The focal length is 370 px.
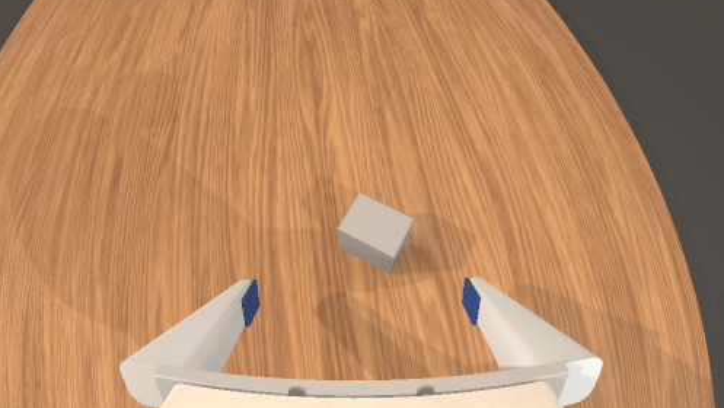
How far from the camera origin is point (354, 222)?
173mm

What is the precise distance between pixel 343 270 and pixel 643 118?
1316mm

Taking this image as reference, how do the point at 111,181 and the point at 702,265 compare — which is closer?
the point at 111,181

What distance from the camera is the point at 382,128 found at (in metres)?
0.237

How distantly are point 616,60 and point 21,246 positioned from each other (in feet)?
5.489

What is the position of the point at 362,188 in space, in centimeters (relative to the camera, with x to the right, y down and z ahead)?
(0.0, -0.9, 21.9)

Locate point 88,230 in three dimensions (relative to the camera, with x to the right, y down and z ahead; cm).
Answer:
(-19.6, 2.0, 21.0)

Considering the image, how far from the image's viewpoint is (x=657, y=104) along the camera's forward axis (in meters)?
1.024

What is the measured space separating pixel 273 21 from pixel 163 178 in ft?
0.556

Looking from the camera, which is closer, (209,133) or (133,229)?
(133,229)

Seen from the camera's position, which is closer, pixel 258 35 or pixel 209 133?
pixel 209 133

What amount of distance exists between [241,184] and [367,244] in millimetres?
100

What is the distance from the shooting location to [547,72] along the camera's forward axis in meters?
0.260

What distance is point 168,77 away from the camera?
0.267m

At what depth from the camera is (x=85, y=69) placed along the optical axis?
28.4 cm

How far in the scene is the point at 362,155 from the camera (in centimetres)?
22.9

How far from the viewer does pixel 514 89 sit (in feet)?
0.826
